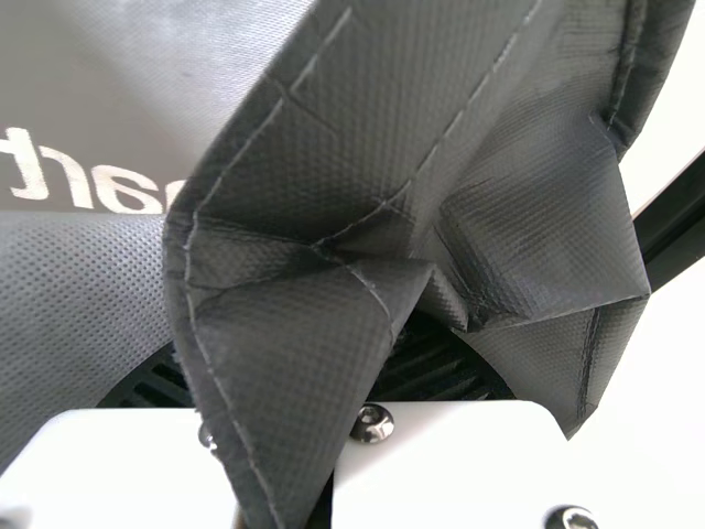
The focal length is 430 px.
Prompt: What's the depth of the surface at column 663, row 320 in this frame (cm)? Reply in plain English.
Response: That's 27.5cm.

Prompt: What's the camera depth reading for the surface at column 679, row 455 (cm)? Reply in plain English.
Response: Maybe 31.7cm.

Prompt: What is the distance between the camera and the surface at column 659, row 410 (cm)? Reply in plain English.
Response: 31.2cm, roughly.

